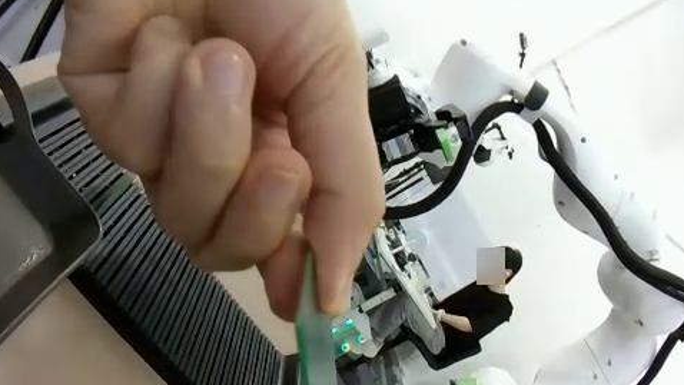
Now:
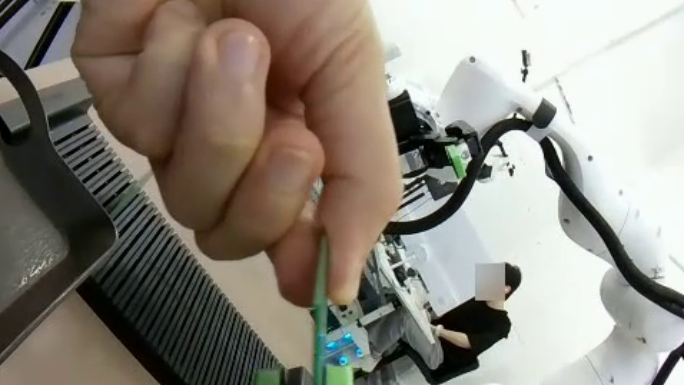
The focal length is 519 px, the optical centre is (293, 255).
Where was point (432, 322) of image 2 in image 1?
[434, 307]
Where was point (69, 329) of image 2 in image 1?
[65, 318]
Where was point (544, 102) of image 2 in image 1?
[536, 84]
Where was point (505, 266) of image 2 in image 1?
[506, 250]
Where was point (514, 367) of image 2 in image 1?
[515, 350]
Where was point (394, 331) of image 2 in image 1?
[395, 316]
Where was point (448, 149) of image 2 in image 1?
[438, 133]
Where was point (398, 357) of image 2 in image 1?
[400, 342]
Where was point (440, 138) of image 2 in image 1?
[429, 122]
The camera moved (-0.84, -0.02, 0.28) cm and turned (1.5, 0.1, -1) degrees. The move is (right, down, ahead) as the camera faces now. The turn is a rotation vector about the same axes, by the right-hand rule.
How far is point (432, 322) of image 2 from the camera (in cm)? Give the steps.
In image 1: (434, 307)
Lens distortion: small
Without the rotation = (434, 307) rotated by (-1.5, -0.1, 1) degrees = (432, 323)
Shift in y = 323 − 322 = 1 px, too small to triangulate
Depth by eye ≈ 305.8 cm
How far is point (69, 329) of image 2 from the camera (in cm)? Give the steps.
In image 1: (65, 318)
Lens distortion: too large to triangulate
Depth by eye ≈ 39.3 cm
